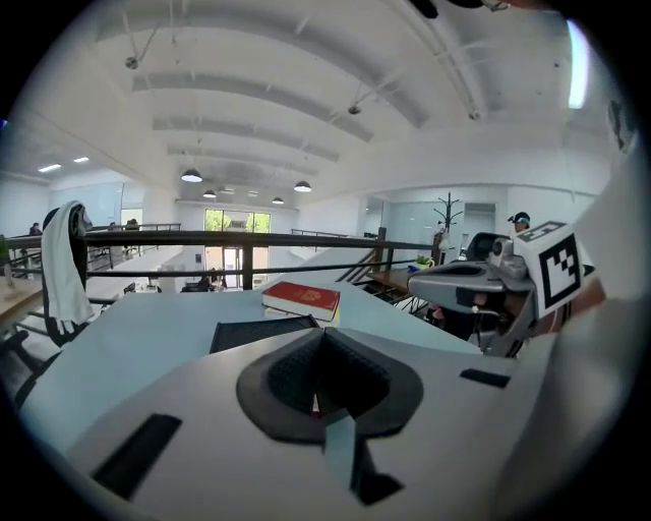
### In terms of distance to the camera, which is greater: the spot at pixel column 375, row 163 or the spot at pixel column 264, row 336?
the spot at pixel column 375, row 163

### From the camera's viewpoint, is the spot at pixel column 431, row 175 closer in than the spot at pixel column 191, row 302?
no

### Which lies at the greater depth: the spot at pixel column 234, row 297 or the spot at pixel column 305, row 130?
the spot at pixel column 305, row 130

